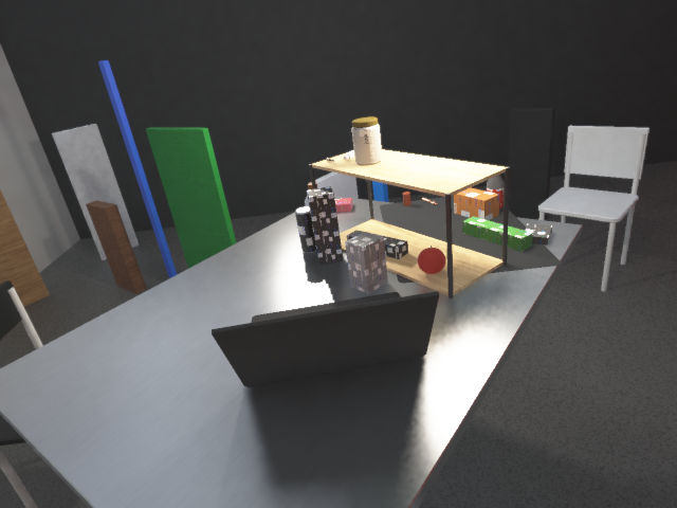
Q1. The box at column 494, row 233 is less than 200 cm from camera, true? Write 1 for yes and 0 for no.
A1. 1

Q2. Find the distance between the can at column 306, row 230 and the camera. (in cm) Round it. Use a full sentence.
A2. The camera is separated from the can at column 306, row 230 by 135 cm.

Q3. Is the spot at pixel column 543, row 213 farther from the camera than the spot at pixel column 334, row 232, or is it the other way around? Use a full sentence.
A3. In terms of distance to the camera, between the spot at pixel column 543, row 213 and the spot at pixel column 334, row 232 the larger belongs to the spot at pixel column 543, row 213.

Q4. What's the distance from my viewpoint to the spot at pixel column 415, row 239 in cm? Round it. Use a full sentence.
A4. The spot at pixel column 415, row 239 is at a depth of 136 cm.

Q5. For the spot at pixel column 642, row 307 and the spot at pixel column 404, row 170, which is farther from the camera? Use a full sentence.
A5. Of the spot at pixel column 642, row 307 and the spot at pixel column 404, row 170, the camera is farther from the spot at pixel column 642, row 307.

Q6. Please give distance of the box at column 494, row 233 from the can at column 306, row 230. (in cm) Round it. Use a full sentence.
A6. The box at column 494, row 233 and the can at column 306, row 230 sit about 54 cm from each other.

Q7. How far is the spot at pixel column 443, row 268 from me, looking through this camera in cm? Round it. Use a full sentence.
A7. Seen from the camera, the spot at pixel column 443, row 268 lies at a depth of 118 cm.

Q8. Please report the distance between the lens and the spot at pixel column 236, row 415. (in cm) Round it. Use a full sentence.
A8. The camera depth at the spot at pixel column 236, row 415 is 81 cm.

